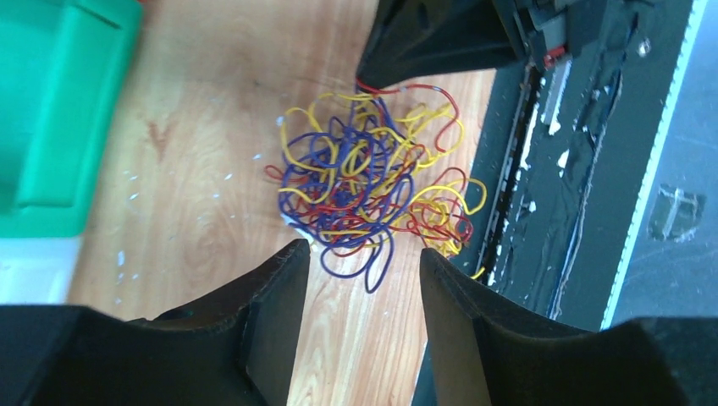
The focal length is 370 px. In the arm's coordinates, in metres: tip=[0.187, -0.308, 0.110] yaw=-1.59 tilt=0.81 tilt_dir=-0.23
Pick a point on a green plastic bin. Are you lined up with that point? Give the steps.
Green plastic bin: at (68, 38)
Going straight down, the gripper lands at: (337, 225)
Gap right in the image ≈ -0.125 m
Gap up in the image ≈ 0.088 m
Image right, in the arm's axes = (cos(yaw), sin(yaw)) = (cos(-1.59), sin(-1.59)) = (-0.019, -1.000)
Image up, in the arm's axes = (-sin(yaw), cos(yaw)) = (1.000, -0.019)
Move = gap right · image right + gap up · image up = -0.125 · (-0.019, -1.000) + 0.088 · (1.000, -0.019) = (0.090, 0.123) m
Target = tip + move = (0.187, -0.308) + (0.090, 0.123) = (0.277, -0.185) m
Length of the move = √(0.090² + 0.123²) = 0.152 m
Lined up (within 0.02 m)? 0.152 ≥ 0.02, so no
